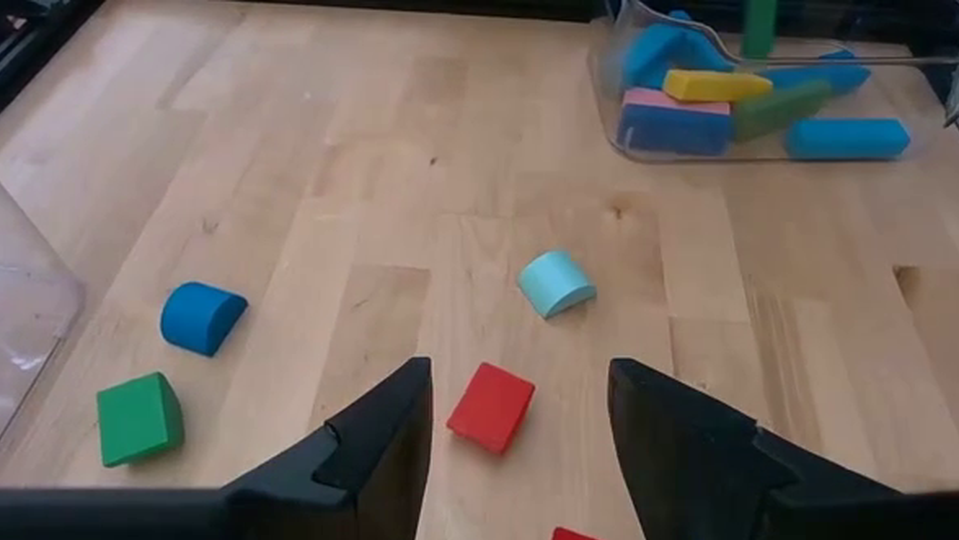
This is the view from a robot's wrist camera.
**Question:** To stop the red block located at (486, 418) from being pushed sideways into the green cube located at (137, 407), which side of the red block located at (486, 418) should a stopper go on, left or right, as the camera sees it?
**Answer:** left

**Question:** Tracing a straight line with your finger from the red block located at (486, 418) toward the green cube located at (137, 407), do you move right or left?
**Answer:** left

